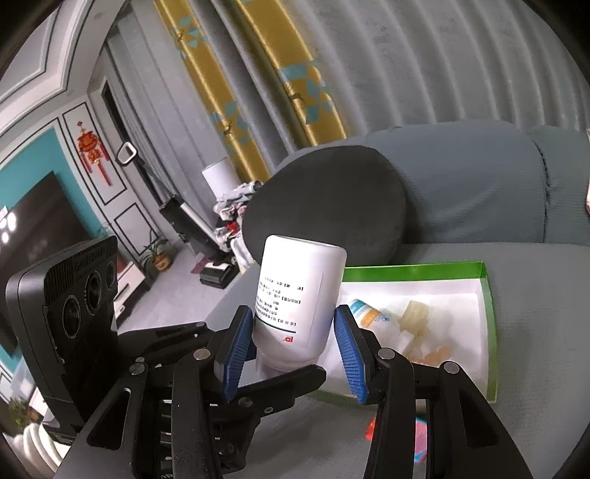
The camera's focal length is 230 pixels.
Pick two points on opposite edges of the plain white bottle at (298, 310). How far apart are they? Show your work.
True span ≈ 3.7 cm
Opposite edges: (256, 303), (332, 317)
Span in the image = √((332 − 256)² + (317 − 303)²) = 77 px
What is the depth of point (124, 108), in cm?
115.3
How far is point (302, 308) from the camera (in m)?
0.096
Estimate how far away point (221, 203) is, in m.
0.751
